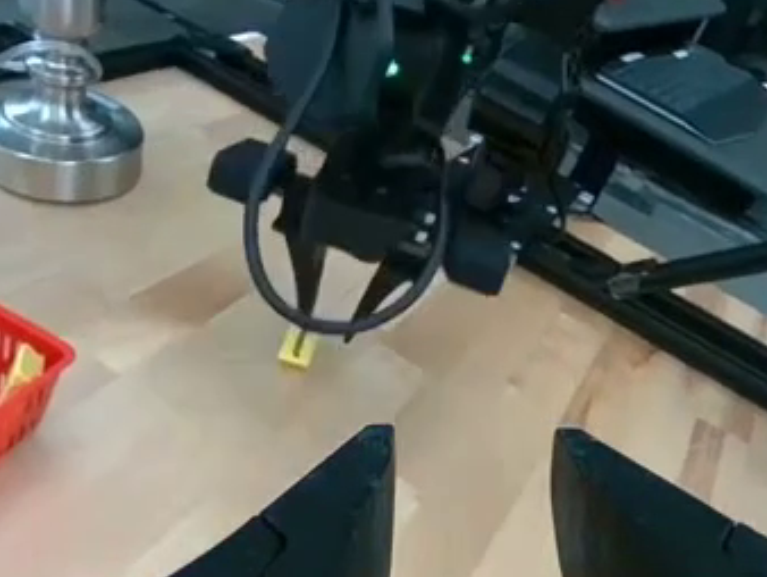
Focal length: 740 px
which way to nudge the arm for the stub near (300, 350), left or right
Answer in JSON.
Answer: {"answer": "left"}
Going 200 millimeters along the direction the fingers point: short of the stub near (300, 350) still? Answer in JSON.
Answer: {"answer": true}
